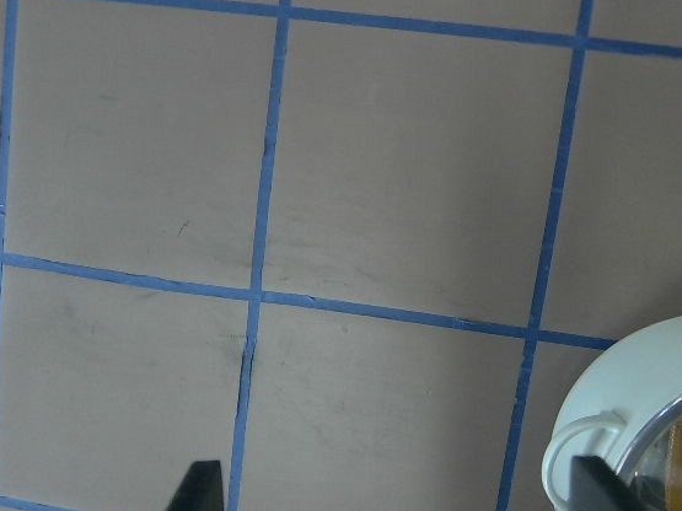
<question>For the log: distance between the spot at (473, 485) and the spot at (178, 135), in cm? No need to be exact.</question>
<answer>About 40 centimetres.</answer>
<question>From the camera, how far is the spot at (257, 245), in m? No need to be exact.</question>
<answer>About 0.49 metres.</answer>
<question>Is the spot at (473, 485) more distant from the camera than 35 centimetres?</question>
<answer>Yes.</answer>
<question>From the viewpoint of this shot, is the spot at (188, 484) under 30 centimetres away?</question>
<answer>Yes.</answer>
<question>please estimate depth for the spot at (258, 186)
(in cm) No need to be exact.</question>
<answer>About 49 centimetres.</answer>
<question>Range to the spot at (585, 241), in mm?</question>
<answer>About 463 millimetres.</answer>
